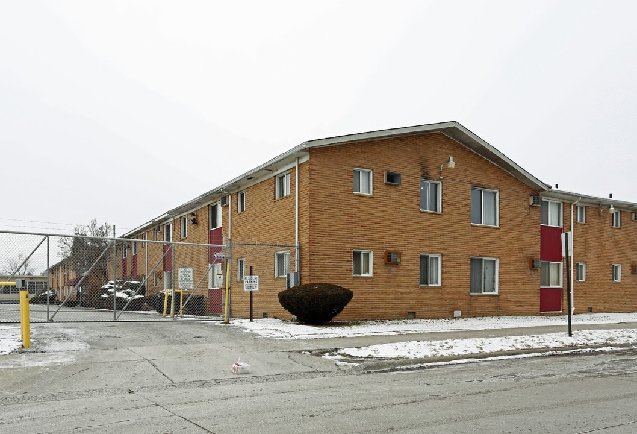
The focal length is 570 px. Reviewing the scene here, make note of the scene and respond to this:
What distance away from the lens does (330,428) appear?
5.95m

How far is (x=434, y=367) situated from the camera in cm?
1072

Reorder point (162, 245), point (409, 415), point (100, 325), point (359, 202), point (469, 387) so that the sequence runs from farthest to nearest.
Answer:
point (162, 245) → point (359, 202) → point (100, 325) → point (469, 387) → point (409, 415)

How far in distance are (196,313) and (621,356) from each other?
54.1ft

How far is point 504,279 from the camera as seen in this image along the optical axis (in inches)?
888

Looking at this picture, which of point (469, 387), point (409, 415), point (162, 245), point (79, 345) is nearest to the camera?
point (409, 415)

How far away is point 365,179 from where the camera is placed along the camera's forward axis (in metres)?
19.1

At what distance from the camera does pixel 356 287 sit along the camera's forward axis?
18.3m

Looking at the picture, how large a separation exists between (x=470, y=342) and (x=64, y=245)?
1290 cm

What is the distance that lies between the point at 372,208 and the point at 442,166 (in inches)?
148

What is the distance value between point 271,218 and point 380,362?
399 inches

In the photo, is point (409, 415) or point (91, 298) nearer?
point (409, 415)

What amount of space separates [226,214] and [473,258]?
10155 millimetres

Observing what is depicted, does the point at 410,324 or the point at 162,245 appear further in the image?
the point at 162,245

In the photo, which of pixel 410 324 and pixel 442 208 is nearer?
pixel 410 324

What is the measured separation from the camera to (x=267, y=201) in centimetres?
2039

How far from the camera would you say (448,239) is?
20875mm

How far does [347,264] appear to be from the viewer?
59.8ft

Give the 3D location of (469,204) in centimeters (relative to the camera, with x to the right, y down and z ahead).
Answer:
(572, -49, 2164)

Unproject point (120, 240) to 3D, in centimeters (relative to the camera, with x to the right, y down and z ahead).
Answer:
(-516, 62, 1490)

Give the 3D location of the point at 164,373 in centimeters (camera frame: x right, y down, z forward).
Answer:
(-254, 258, 941)

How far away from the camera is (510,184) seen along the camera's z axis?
2305 cm

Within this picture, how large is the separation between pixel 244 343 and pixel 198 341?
40.2 inches
